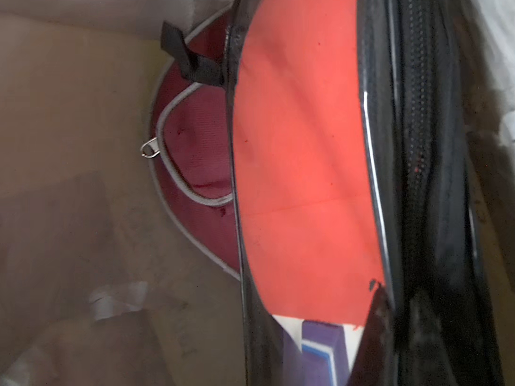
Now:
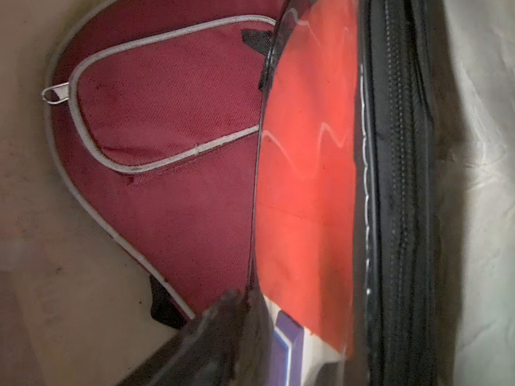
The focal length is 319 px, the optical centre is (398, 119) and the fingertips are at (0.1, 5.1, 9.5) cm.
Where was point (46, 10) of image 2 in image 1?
[128, 76]
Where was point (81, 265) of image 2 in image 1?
[204, 299]
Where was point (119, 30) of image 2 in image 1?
[184, 76]
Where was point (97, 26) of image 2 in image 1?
[169, 79]
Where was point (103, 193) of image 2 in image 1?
[205, 229]
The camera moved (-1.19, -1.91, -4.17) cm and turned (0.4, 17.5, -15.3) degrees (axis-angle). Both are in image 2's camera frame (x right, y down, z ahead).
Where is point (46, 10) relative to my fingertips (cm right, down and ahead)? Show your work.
In image 1: (128, 76)
Lens distortion: small
With the camera's turn undone = (128, 76) rotated by (-0.4, -17.5, 15.3) degrees = (-70, -54)
Parallax in x = -70 - 46 = -116 px
Pixels from centre = -70 - 398 = -468 px
Depth = (focal length * move right - pixels from centre * move ahead) / parallax = (319 * (-1.19) - (-468) * (-4.17)) / (-116) = (-379.61 - 1951.56) / (-116) = -2331.17 / (-116) = 20.1 cm
Right of the camera ≈ -22.2 cm
Down from the camera ≈ -6.5 cm
From the fingertips = (right, down, depth) - fingertips = (-22.2, -6.5, 20.1) - (0.1, 5.1, 9.5) = (-22.3, -11.6, 10.6) cm
Between the fingers? no
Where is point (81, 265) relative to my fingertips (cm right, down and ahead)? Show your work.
In image 1: (204, 299)
Lens distortion: small
With the camera's turn undone = (204, 299) rotated by (-0.4, -17.5, 15.3) degrees = (-30, 269)
Parallax in x = -30 - 81 = -111 px
Pixels from centre = -30 - 398 = -428 px
Depth = (focal length * move right - pixels from centre * move ahead) / parallax = (319 * (-1.19) - (-428) * (-4.17)) / (-111) = (-379.61 - 1784.76) / (-111) = -2164.37 / (-111) = 19.5 cm
Right of the camera ≈ -19.4 cm
Down from the camera ≈ 8.4 cm
From the fingertips = (right, down, depth) - fingertips = (-19.4, 8.4, 19.5) - (0.1, 5.1, 9.5) = (-19.5, 3.3, 10.0) cm
Between the fingers? no
